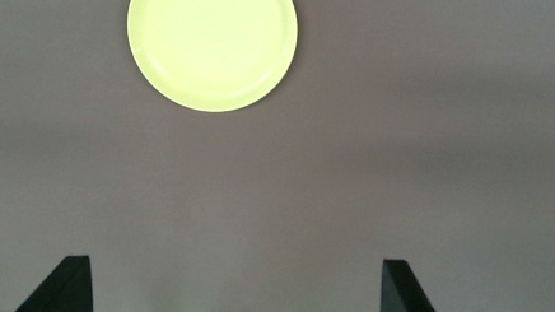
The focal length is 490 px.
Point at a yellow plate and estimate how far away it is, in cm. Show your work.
Pixel: (210, 17)
Edge pixels: (127, 27), (297, 27)
Span in pixels = 297 − 127 = 170 px
True span ≈ 18.6 cm
Distance = focal length × true span ÷ span in pixels = 490 × 18.6 ÷ 170 = 53.6 cm
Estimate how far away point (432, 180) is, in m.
0.60
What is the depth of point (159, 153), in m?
0.60
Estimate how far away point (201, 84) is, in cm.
56.8
